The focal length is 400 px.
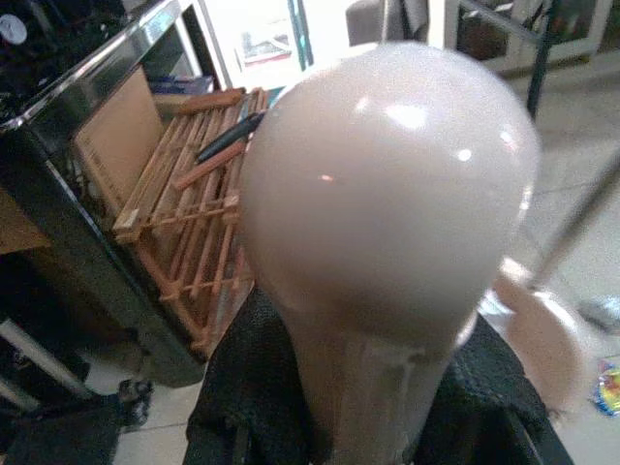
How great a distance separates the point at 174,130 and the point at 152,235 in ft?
1.14

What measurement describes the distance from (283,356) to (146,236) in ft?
2.44

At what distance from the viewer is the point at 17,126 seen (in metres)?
0.54

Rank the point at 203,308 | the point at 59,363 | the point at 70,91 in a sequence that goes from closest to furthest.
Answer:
the point at 70,91 < the point at 59,363 < the point at 203,308

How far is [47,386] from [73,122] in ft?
1.98

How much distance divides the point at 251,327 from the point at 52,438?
41.41 inches

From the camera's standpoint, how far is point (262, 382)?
0.06 m

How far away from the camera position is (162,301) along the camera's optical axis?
2.626 feet

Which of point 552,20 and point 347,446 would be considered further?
point 552,20

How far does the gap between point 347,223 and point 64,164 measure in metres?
0.69

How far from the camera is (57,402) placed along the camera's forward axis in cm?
88.2

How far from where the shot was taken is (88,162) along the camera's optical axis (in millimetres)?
688

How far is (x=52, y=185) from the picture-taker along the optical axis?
588 mm

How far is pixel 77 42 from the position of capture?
32.90 inches

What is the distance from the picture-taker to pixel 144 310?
770 millimetres

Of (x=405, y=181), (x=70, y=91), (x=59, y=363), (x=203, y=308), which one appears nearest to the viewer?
(x=405, y=181)

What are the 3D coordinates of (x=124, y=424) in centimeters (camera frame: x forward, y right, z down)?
(87.2, -41.8, 42.5)

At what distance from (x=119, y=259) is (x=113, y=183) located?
0.509 ft

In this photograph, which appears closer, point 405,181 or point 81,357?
point 405,181

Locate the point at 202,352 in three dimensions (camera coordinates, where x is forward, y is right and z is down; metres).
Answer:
(0.938, -0.262, 0.283)

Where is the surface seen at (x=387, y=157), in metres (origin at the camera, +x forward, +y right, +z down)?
(0.053, 0.010, -0.010)

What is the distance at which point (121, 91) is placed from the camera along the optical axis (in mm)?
871

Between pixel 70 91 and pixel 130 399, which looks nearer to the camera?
pixel 70 91
